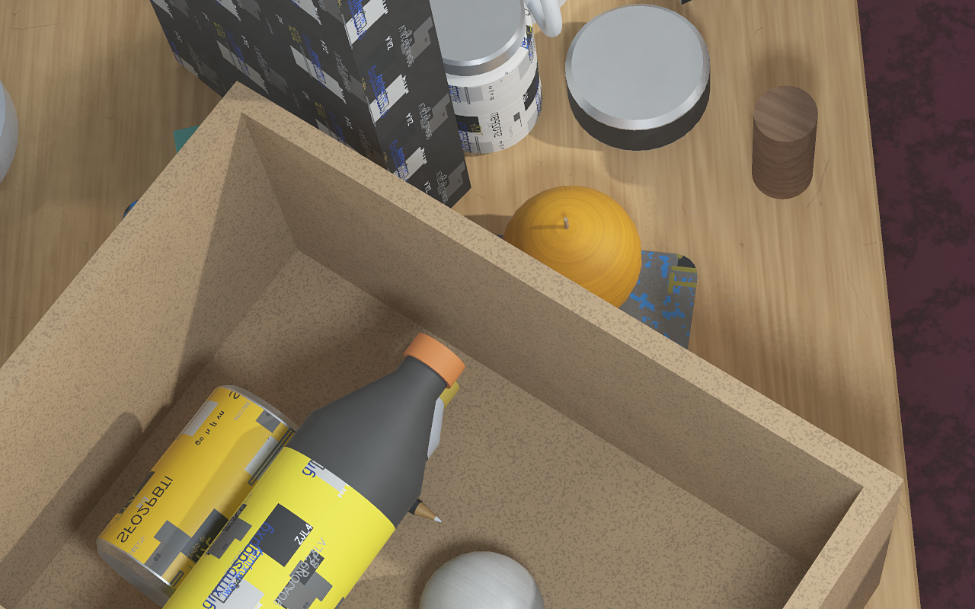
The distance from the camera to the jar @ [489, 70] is 122cm.
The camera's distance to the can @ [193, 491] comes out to 111cm.
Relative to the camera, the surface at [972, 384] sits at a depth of 202cm.
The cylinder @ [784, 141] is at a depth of 121cm.
